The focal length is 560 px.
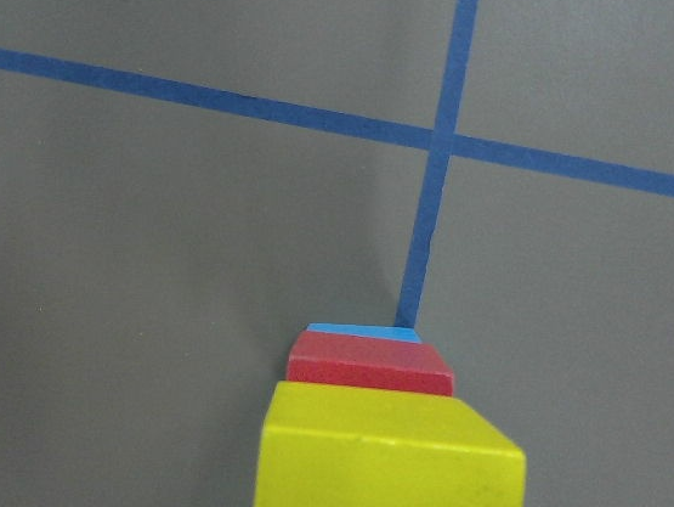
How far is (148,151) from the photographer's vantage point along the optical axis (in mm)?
267

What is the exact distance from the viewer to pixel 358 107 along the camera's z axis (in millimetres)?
265

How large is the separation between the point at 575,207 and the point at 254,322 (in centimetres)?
16.0

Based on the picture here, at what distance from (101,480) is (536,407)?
21.2 centimetres

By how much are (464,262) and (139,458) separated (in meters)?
0.183

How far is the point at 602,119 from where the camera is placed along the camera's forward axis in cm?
26.4

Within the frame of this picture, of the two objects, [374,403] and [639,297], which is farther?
[639,297]

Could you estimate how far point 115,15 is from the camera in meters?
0.265

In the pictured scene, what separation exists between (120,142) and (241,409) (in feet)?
0.460

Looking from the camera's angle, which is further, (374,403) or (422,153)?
(422,153)

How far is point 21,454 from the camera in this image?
0.890 feet

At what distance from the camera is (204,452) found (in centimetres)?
27.1

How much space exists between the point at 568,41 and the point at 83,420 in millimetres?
292

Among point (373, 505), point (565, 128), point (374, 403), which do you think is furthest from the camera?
point (565, 128)

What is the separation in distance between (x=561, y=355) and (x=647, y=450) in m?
0.060

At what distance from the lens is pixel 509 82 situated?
264 mm

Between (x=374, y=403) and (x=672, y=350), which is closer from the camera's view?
(x=374, y=403)

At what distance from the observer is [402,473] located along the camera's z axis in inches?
5.15

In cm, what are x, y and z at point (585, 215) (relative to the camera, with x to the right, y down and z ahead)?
(11.6, -1.8, 26.6)

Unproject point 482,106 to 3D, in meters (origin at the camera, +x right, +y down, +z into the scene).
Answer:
(0.068, -0.069, 0.265)

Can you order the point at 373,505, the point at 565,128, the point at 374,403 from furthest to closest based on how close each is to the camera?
the point at 565,128 > the point at 374,403 > the point at 373,505

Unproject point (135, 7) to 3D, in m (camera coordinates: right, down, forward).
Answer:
(-0.096, -0.117, 0.265)

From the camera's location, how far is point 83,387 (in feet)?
0.888
